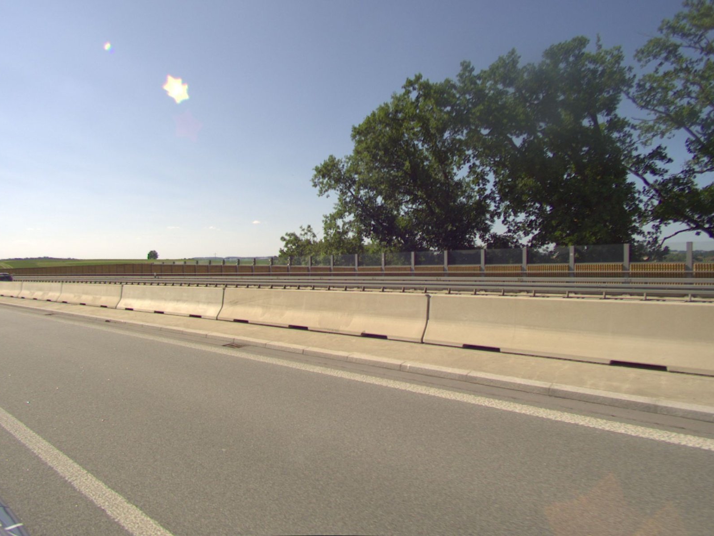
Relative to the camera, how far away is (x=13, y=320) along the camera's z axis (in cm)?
1401

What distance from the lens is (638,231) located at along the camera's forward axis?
85.2ft

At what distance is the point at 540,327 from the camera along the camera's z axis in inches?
259

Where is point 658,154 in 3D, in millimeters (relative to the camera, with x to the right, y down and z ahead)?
(19567, -7158, 30238)

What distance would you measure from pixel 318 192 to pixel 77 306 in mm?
19444

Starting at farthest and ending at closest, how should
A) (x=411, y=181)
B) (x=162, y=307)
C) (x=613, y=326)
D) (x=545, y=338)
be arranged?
(x=411, y=181)
(x=162, y=307)
(x=545, y=338)
(x=613, y=326)

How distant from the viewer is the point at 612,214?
27494 millimetres

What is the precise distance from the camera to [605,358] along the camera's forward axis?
5.90 m

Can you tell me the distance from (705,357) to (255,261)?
30.5 metres

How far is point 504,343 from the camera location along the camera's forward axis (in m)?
6.70

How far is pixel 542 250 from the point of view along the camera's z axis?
98.4 ft

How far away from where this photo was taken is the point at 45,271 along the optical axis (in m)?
63.1

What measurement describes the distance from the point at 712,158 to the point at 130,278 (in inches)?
1897

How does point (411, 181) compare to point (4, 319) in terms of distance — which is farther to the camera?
point (411, 181)

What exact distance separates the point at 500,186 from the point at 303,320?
31.5 meters

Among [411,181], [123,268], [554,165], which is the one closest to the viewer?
[554,165]

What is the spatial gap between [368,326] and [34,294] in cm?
2043

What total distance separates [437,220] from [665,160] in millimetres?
14516

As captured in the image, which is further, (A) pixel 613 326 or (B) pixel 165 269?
(B) pixel 165 269

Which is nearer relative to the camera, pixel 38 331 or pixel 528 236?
pixel 38 331

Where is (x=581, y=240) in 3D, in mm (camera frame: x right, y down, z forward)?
(11553, -1351, 23774)

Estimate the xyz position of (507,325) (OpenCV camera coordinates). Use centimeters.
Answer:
(225, 84, 685)

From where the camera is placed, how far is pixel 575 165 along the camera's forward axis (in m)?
27.1
